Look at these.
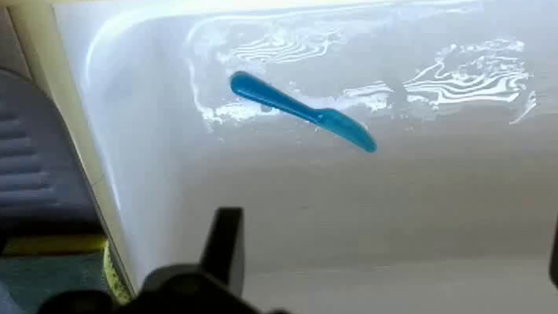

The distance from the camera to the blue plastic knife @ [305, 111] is 23.5 inches.
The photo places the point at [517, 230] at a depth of 27.3 inches.
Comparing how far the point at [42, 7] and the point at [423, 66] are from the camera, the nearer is the point at [42, 7].
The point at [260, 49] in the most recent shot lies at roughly 22.0 inches from the camera.
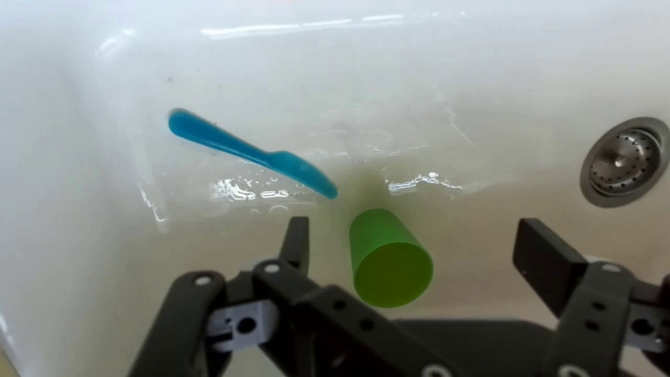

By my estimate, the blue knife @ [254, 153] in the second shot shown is 14.5 inches from the camera.
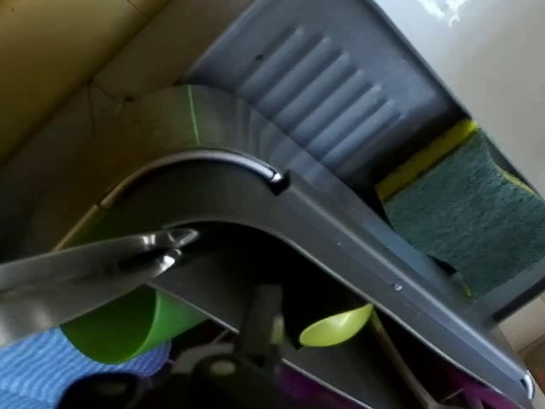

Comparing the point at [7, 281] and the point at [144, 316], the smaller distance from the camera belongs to the point at [7, 281].
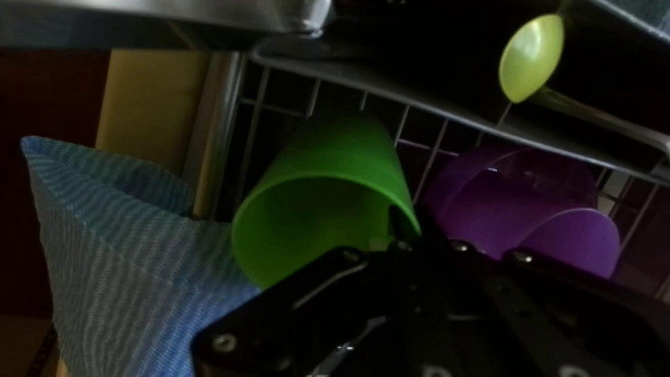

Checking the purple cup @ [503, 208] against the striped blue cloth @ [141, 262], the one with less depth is the striped blue cloth.
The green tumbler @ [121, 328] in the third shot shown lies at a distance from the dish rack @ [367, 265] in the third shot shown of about 4.5 inches.
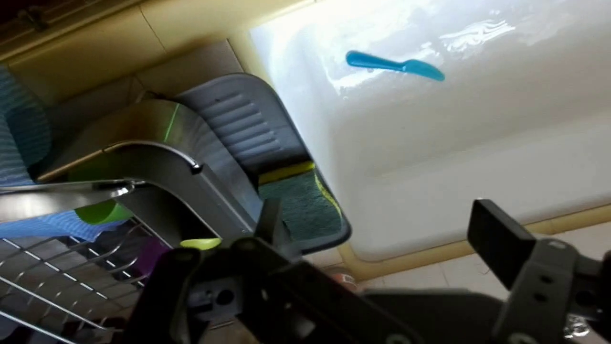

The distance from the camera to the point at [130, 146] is 11.3 inches.
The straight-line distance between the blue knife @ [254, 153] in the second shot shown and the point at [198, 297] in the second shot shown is 11.0 inches.
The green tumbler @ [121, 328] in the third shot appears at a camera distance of 11.2 inches.
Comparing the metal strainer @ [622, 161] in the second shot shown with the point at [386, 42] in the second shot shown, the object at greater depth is the metal strainer @ [622, 161] in the second shot shown.
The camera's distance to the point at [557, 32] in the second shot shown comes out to 14.1 inches.
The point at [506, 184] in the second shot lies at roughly 16.7 inches from the camera.
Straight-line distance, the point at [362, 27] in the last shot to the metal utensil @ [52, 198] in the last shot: 17.9 inches.
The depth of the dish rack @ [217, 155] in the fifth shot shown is 13.7 inches.
